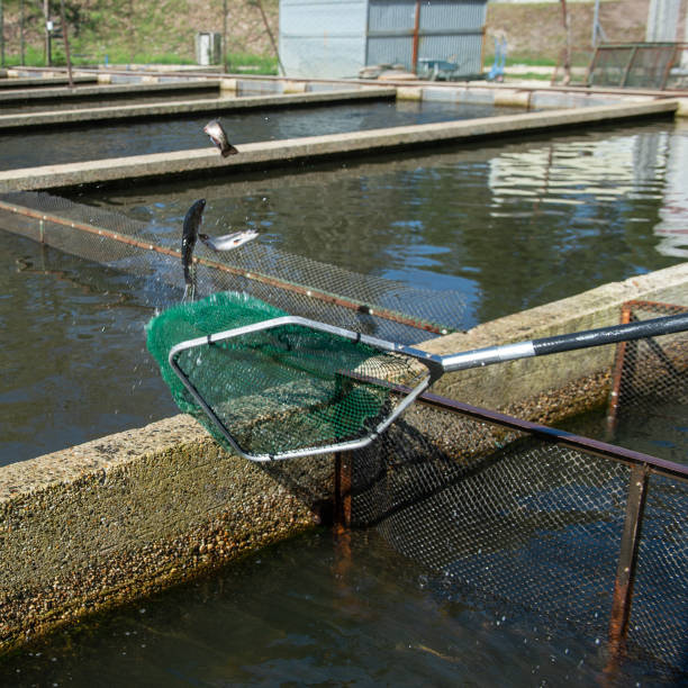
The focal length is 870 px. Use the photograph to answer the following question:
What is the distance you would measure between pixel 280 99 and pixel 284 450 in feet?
63.9

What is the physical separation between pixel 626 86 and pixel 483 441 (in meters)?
24.2

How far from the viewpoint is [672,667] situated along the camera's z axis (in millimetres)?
3652

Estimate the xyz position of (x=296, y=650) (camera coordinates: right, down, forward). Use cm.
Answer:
(-20, 131, 372)

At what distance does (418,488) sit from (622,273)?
4959 mm

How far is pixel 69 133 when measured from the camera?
59.1ft

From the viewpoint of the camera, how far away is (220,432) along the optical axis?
3652 mm

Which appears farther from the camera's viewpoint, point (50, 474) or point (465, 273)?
point (465, 273)

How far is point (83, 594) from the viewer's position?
377cm

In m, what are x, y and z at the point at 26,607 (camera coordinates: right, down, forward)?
(-1.30, 1.08, 3.57)

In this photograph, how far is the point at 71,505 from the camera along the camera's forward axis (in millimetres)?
3592

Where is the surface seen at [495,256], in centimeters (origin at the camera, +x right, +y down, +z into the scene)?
(159, -91, 912)

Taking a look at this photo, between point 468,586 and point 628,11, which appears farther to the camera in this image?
point 628,11

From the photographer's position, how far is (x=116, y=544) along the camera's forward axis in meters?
3.82

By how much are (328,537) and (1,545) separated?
1719mm

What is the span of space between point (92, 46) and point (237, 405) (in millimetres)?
56132

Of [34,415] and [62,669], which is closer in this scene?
[62,669]

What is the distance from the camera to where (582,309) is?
5902mm

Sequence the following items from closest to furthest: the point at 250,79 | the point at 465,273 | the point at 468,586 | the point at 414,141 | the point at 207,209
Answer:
the point at 468,586 → the point at 465,273 → the point at 207,209 → the point at 414,141 → the point at 250,79

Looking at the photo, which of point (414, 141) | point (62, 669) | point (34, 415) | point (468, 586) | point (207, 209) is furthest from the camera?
point (414, 141)

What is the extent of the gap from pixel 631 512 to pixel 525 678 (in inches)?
32.2

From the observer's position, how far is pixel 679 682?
3578mm

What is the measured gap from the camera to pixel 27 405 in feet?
17.8
